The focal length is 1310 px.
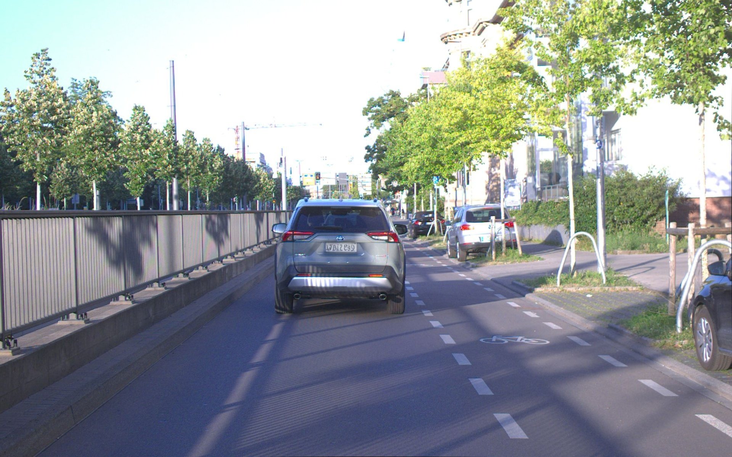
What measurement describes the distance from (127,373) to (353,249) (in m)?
6.94

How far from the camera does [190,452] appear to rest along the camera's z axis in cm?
813

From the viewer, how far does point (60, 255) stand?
35.6 ft

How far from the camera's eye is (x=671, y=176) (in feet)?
128

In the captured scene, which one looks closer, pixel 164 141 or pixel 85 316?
pixel 85 316

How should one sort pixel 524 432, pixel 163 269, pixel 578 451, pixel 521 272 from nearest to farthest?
pixel 578 451 < pixel 524 432 < pixel 163 269 < pixel 521 272

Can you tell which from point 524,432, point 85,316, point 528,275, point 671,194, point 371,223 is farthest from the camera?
point 671,194

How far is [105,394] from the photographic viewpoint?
986 centimetres

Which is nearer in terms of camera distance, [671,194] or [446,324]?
[446,324]

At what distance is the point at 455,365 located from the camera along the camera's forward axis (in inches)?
501

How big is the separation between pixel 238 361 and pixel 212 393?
7.27ft

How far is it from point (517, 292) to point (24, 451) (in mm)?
16975

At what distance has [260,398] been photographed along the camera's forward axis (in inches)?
410

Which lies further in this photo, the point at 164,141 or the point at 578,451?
the point at 164,141

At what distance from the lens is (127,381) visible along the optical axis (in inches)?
420

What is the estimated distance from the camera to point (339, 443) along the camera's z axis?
850 cm

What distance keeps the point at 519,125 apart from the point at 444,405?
25.3 m

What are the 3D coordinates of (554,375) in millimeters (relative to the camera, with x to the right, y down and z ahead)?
(1763, 1392, 12043)

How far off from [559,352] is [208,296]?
710 cm

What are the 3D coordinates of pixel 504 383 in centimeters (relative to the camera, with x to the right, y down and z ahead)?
(124, 139, 1147)

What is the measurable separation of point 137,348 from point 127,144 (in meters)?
37.9

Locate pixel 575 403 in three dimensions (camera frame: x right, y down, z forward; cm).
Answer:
(165, 139, 1022)

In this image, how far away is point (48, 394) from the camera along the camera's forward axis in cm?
949
